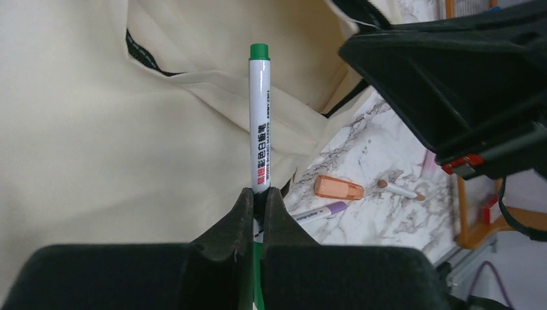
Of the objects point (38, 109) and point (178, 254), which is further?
point (38, 109)

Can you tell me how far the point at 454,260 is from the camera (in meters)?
0.581

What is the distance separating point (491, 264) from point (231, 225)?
2.787 ft

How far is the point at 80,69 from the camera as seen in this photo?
20.2 centimetres

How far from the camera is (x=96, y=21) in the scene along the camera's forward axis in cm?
19.6

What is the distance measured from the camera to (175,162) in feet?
0.793

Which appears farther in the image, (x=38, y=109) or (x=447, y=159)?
(x=38, y=109)

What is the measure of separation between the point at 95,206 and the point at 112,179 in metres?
0.024

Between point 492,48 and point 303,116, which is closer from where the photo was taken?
point 492,48

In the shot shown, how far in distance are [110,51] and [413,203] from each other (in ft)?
1.570

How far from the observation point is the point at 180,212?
0.810 ft

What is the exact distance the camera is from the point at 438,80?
142mm

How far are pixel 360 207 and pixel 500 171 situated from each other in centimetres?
27.2

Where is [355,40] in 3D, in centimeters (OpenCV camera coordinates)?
(4.3, -6.4, 15.2)

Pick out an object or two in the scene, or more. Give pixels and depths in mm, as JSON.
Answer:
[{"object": "marker", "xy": [260, 116], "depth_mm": 138}, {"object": "bag", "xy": [97, 129], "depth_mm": 212}]

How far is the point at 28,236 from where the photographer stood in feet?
0.647

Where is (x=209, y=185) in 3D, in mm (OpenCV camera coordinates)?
(-61, 25, 257)

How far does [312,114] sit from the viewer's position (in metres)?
0.202
